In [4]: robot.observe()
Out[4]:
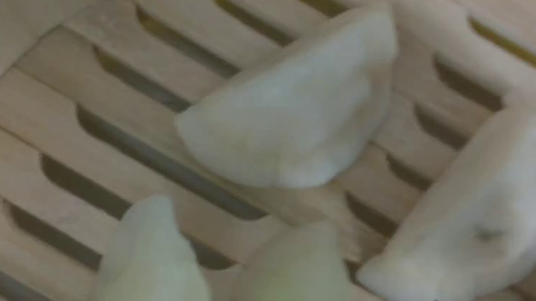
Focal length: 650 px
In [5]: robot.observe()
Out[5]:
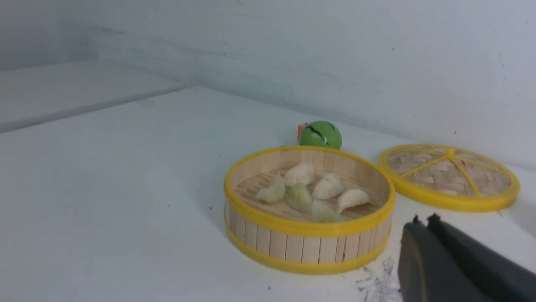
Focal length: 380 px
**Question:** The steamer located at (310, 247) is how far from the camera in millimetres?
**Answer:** 415

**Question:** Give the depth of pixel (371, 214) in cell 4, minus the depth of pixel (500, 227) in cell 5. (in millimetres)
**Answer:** -372

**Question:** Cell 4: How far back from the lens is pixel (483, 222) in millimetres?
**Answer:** 142

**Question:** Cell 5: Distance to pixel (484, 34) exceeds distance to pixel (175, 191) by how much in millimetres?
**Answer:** 94

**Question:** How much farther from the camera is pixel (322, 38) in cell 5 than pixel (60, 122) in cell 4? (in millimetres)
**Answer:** 728

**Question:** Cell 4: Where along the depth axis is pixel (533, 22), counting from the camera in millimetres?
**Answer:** 163

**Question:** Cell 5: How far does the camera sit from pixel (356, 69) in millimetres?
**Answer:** 861

